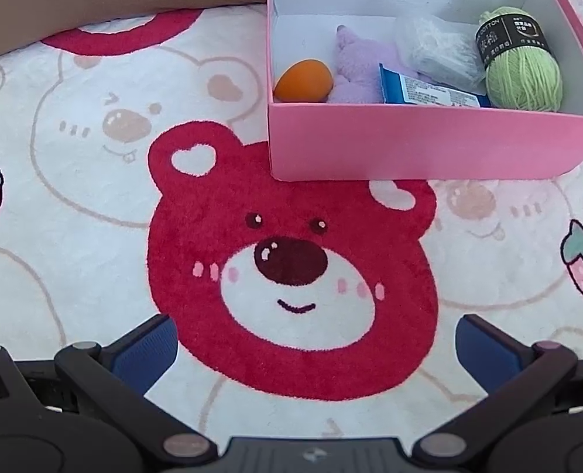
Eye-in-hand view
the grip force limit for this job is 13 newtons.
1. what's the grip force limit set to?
it's set to 13 newtons.
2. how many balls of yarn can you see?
there's just one.
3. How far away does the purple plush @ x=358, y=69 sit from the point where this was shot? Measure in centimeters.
35.7
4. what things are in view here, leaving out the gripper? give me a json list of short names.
["pink box", "orange rounded object", "purple plush", "blue packet", "clear plastic packet", "green yarn", "bear-print blanket"]
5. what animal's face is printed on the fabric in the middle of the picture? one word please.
bear
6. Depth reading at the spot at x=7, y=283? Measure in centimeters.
31.6
